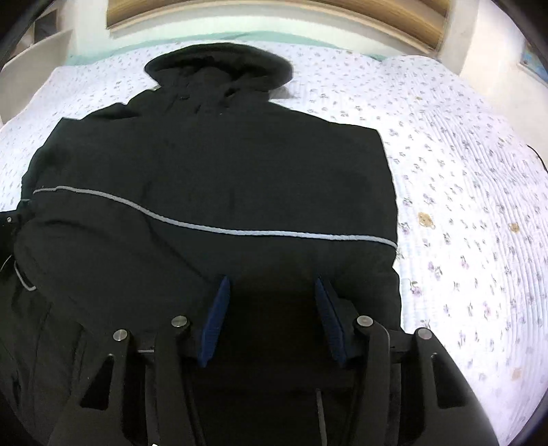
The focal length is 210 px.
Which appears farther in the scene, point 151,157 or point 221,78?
point 221,78

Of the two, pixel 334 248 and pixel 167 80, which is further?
pixel 167 80

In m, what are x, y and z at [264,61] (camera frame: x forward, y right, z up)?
(0.242, -0.013, 0.249)

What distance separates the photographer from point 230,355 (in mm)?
105

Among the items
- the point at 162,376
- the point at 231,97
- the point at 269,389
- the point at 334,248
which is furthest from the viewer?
the point at 231,97

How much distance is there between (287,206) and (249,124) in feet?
0.302

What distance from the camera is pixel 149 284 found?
0.116 metres

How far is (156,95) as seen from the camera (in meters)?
0.205

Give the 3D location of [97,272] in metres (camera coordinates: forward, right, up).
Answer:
(0.111, -0.128, -0.032)

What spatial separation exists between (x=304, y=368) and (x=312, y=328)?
0.026 meters

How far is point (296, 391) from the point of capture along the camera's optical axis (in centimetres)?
9.7

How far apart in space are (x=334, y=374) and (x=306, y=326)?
1.47 inches

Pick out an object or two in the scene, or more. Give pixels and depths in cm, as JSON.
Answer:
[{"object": "jacket", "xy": [212, 171], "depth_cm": 14.9}]

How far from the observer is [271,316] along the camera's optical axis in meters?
0.117

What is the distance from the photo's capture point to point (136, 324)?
10.1cm

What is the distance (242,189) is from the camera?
0.475 ft

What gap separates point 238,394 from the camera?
94 millimetres

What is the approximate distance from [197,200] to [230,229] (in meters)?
0.032
